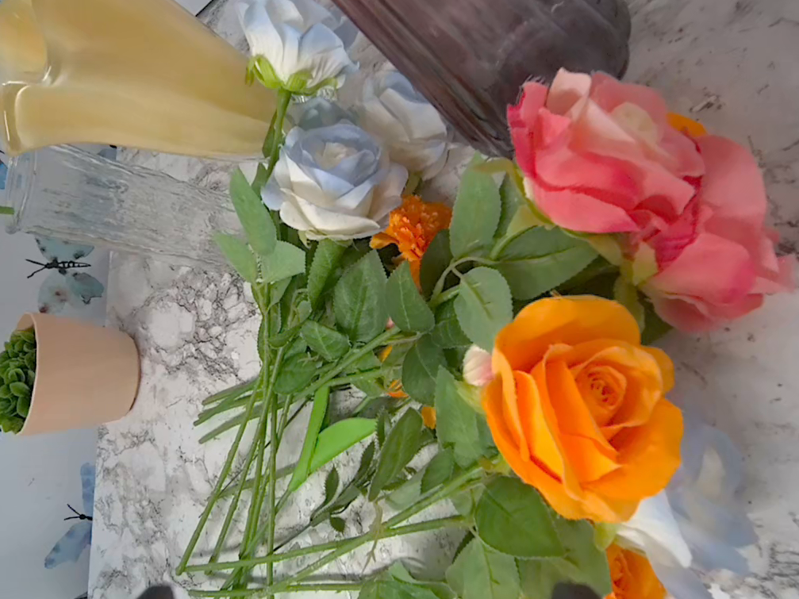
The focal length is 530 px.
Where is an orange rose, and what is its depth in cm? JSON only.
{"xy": [582, 407], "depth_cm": 18.5}
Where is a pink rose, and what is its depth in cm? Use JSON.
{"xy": [651, 192], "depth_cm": 20.1}
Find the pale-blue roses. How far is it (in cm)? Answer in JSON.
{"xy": [331, 176], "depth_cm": 29.2}
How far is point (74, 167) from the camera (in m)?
0.42
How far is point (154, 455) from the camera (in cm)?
63.1
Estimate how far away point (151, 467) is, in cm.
63.2
